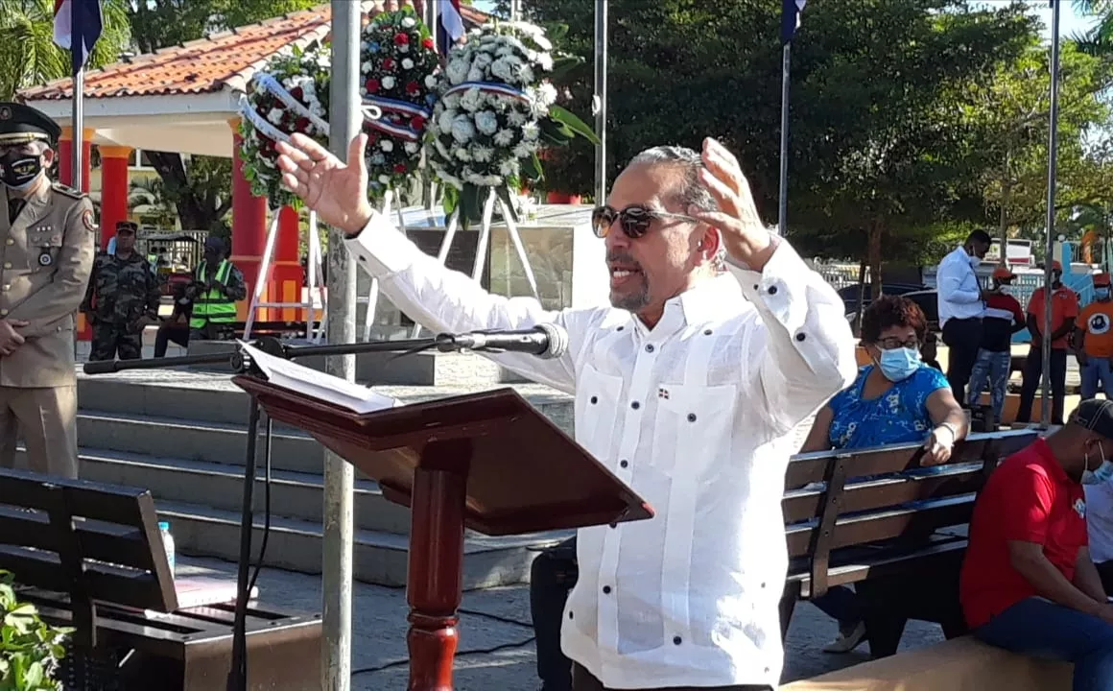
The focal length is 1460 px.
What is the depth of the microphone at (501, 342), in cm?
252.0
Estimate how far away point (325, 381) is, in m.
2.330
